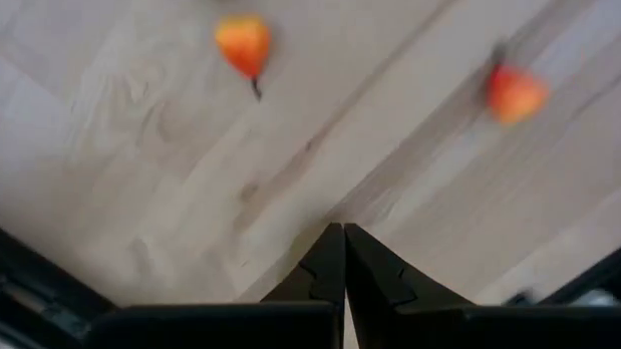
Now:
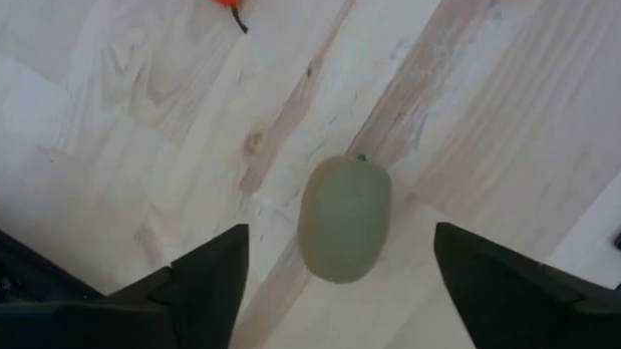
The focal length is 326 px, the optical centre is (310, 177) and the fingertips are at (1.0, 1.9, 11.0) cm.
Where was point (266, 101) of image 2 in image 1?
[267, 161]
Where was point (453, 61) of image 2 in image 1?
[427, 162]
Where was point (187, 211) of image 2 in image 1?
[181, 234]
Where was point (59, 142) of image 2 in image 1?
[61, 156]
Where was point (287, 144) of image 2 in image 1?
[279, 199]
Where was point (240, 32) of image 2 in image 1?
[254, 98]
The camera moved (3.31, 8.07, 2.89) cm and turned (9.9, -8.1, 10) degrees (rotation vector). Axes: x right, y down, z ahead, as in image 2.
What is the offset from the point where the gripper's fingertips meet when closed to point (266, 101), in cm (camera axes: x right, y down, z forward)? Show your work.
In image 1: (267, 161)
Lens distortion: small
With the camera's turn undone = (267, 161) rotated by (-9.9, 8.1, -10) degrees = (316, 221)
Parallax in y = 221 − 101 = 120 px
Pixels from centre = 221 − 177 = 44 px
Depth = (focal length × move down − pixels from centre × move ahead) ÷ parallax = (326 × 8.07 − 44 × 2.89) ÷ 120 = (2630.82 − 127.16) ÷ 120 = 2503.66 ÷ 120 = 20.9 cm
Right of the camera = (x − centre x) × depth ÷ focal length = (266 − 310) × 20.9 ÷ 326 = -2.8 cm
Down from the camera = (y − centre y) × depth ÷ focal length = (101 − 177) × 20.9 ÷ 326 = -4.9 cm
From the fingertips = (right, down, depth) − fingertips = (-2.8, -4.9, 20.9) − (1.0, 1.9, 11.0) = (-3.8, -6.8, 9.9) cm
Would the fingertips close on that exact spot? no
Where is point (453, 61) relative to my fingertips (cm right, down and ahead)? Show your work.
In image 1: (427, 162)
Lens distortion: small
With the camera's turn undone = (427, 162) rotated by (-9.9, 8.1, -10) degrees = (483, 193)
Parallax in y = 193 − 61 = 132 px
Pixels from centre = 193 − 177 = 16 px
Depth = (focal length × move down − pixels from centre × move ahead) ÷ parallax = (326 × 8.07 − 16 × 2.89) ÷ 132 = (2630.82 − 46.24) ÷ 132 = 2584.58 ÷ 132 = 19.6 cm
Right of the camera ≈ 8.7 cm
Down from the camera ≈ -7.0 cm
From the fingertips = (right, down, depth) − fingertips = (8.7, -7.0, 19.6) − (1.0, 1.9, 11.0) = (7.7, -8.9, 8.6) cm
Would the fingertips close on that exact spot? no
